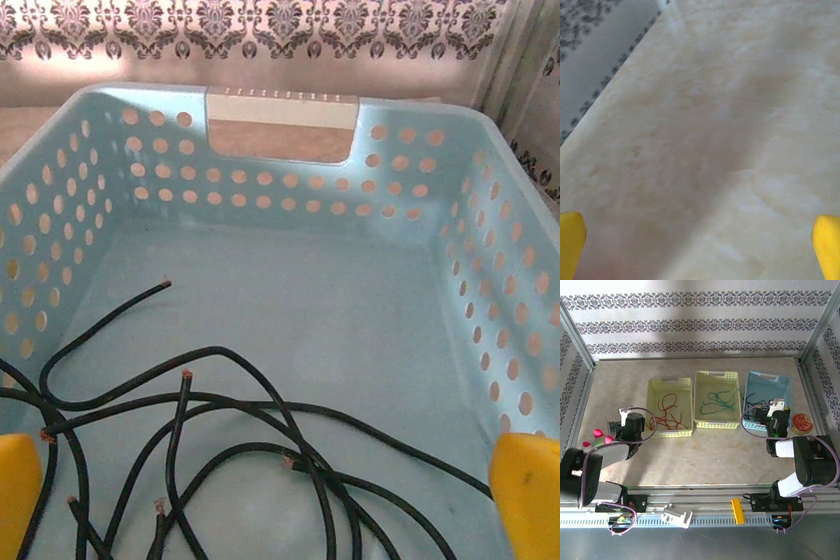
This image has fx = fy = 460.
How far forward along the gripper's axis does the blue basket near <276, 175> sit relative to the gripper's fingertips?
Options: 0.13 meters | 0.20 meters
0.20 meters
